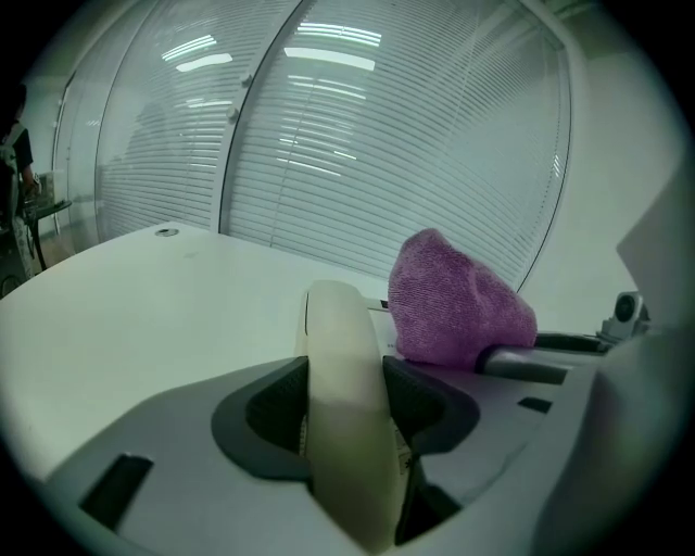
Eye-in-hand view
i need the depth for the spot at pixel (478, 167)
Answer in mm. roughly 344mm
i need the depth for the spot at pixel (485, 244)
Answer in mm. roughly 440mm
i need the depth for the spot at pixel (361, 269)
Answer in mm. roughly 486mm
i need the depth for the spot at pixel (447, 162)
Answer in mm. roughly 348mm
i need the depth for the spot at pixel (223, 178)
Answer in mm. roughly 334mm
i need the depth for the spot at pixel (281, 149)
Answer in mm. roughly 341mm
